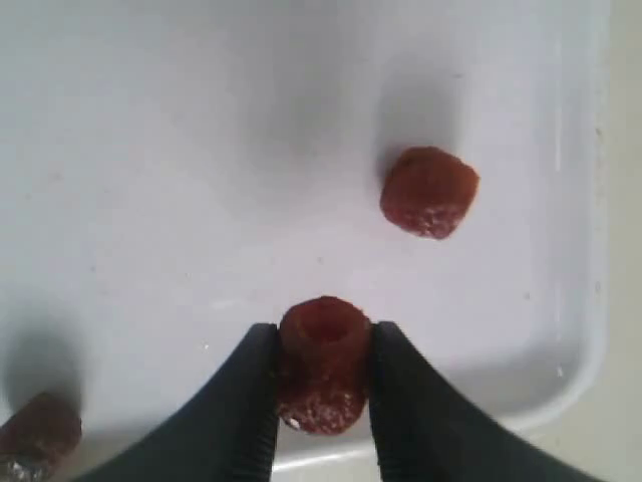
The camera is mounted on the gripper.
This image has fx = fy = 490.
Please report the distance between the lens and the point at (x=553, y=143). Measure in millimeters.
154 millimeters
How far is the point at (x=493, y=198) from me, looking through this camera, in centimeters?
15.5 centimeters
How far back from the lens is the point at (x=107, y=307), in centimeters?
14.9 centimeters
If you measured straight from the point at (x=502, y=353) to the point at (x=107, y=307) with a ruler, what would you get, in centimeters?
12.7 centimeters
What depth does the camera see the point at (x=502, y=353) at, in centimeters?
16.7 centimeters
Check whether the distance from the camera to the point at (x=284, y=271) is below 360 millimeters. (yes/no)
yes
